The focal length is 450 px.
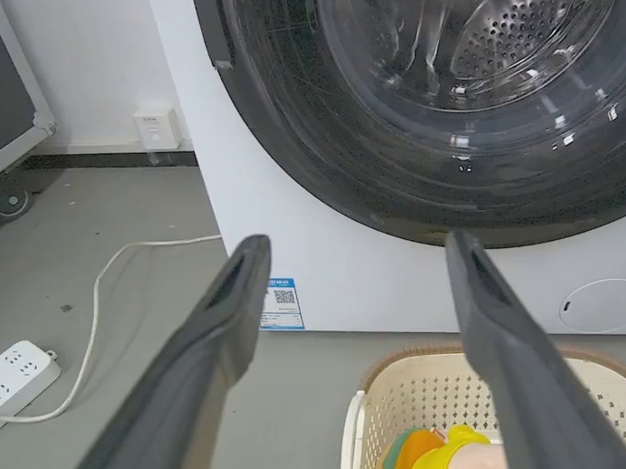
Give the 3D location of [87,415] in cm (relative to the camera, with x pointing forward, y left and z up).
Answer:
(65.7, 31.1, -25.1)

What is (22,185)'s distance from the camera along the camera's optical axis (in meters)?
1.12

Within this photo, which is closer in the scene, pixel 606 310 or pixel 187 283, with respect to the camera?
pixel 606 310

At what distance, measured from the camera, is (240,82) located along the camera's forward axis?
39.5cm

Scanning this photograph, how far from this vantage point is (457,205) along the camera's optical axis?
428mm

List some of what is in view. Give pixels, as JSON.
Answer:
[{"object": "glass bowl", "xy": [510, 23]}]

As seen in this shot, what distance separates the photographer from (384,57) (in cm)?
43.0

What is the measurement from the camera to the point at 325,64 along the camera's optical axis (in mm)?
411

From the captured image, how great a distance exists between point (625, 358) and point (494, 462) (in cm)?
34.8

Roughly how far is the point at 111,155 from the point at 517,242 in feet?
3.59

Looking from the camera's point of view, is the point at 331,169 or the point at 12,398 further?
the point at 12,398

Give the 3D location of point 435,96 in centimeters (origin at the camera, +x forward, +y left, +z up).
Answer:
(44.9, -12.7, 14.5)

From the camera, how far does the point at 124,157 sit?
1.22 metres

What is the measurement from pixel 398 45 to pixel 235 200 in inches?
9.80

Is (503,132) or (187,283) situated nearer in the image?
(503,132)

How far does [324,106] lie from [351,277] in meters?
0.24

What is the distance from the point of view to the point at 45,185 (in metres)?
1.22

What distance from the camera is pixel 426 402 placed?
49.9cm
